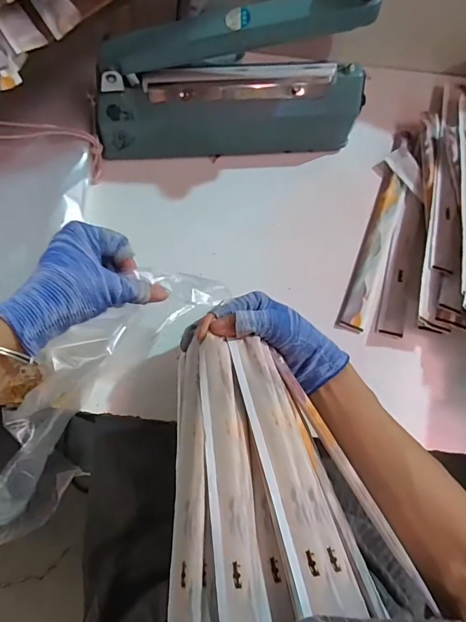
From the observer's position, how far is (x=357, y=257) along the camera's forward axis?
503mm

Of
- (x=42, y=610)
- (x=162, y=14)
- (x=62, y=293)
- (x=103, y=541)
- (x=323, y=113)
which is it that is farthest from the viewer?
(x=42, y=610)

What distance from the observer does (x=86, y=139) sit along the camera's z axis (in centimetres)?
46.9

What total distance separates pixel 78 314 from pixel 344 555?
10.41 inches

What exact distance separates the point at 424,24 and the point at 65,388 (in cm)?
61.4

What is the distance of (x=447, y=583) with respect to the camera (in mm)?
294

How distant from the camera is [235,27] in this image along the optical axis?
15.28 inches

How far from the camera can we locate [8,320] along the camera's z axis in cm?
24.9

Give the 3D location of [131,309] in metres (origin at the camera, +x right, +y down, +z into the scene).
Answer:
(-0.120, -0.001, 0.450)

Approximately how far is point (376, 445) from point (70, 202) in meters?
0.405

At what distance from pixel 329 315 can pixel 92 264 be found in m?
0.299

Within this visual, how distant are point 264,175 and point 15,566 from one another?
2.984ft

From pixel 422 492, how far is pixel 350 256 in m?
0.286

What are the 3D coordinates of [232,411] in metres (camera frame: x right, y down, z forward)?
(-0.001, 0.083, 0.316)

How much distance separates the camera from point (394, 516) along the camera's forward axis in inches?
12.53

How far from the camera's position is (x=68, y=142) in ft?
1.528

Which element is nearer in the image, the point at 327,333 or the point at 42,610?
the point at 327,333

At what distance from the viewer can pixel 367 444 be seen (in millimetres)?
337

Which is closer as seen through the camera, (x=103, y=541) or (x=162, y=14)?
(x=103, y=541)

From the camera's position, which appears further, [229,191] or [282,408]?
[229,191]

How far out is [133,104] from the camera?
44.2 centimetres

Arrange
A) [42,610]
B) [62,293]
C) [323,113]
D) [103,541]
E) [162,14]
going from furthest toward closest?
[42,610], [162,14], [323,113], [103,541], [62,293]

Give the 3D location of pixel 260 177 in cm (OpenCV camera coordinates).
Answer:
(3.4, -17.4, 52.8)
